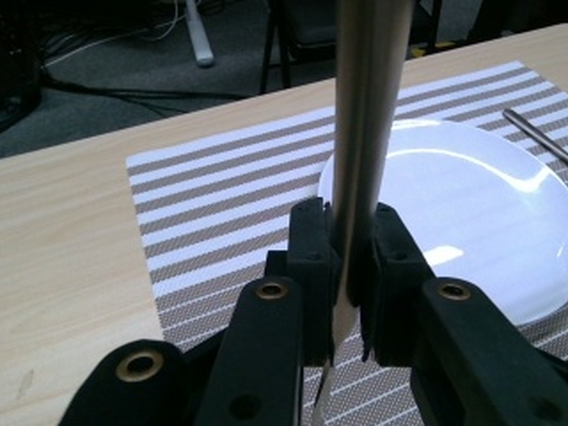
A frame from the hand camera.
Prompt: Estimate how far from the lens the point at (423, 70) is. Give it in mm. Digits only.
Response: 433

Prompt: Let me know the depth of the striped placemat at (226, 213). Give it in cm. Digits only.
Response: 31.1

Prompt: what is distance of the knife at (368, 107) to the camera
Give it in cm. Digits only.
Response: 6.0

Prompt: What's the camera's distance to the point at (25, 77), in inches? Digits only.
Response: 55.7

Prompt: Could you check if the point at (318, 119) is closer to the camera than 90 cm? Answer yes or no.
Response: yes

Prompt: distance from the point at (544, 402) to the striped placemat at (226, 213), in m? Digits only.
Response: 0.276

